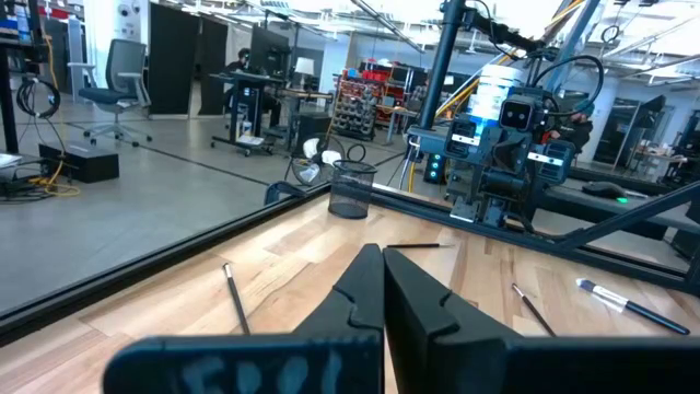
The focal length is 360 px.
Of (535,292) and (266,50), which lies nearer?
(535,292)

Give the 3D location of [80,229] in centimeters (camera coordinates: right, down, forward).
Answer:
(-157.5, 16.8, 202.2)

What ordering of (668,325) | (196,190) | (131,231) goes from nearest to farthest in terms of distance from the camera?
(668,325) < (131,231) < (196,190)

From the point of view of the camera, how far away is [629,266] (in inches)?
18.51

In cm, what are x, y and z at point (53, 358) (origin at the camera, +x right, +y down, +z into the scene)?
(-20.7, 10.9, 24.2)

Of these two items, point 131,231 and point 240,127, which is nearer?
point 131,231

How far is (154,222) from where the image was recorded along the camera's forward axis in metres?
2.228

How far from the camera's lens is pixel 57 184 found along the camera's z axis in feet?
8.314

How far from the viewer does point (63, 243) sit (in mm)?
1873

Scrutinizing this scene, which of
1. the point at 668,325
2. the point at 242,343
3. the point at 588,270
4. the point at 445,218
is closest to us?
the point at 242,343

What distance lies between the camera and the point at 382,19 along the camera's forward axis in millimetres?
3901

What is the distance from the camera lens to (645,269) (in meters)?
0.471

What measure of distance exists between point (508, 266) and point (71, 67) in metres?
5.111

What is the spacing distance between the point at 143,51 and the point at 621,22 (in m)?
4.968

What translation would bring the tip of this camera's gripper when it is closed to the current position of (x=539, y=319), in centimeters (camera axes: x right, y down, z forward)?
(18.4, 10.4, 25.5)

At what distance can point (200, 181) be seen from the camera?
116.07 inches

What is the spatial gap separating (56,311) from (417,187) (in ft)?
1.831

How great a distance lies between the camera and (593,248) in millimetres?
520

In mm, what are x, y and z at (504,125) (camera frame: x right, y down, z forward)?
(215, -106, 500)

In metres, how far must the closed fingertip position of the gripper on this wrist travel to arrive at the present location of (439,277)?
0.327

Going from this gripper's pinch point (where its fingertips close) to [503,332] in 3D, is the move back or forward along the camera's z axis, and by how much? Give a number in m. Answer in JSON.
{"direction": "back", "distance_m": 0.049}

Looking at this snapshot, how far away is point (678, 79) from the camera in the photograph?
3.248 m

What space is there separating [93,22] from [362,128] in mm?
3285

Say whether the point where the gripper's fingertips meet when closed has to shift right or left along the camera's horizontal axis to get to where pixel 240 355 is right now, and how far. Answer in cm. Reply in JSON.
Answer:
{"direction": "left", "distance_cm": 2.2}

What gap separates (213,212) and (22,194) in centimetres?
123.6

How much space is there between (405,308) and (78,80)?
5301mm

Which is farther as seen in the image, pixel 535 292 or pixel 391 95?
pixel 391 95
